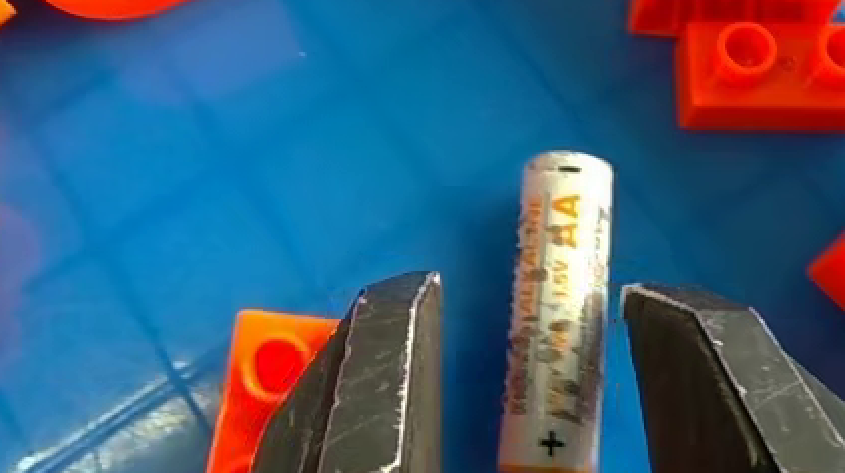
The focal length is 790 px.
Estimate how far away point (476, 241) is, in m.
0.133
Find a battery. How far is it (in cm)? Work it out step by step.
Location: (562, 313)
Opposite edges: (512, 316), (604, 321)
Size in the image = sqrt((604 - 512)**2 + (321 - 316)**2) = 92 px
True size ~ 1.3 cm
Depth = focal length * true size / size in the image = 790 * 1.3 / 92 = 11.2 cm
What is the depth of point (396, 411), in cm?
7.1
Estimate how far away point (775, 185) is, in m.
0.133
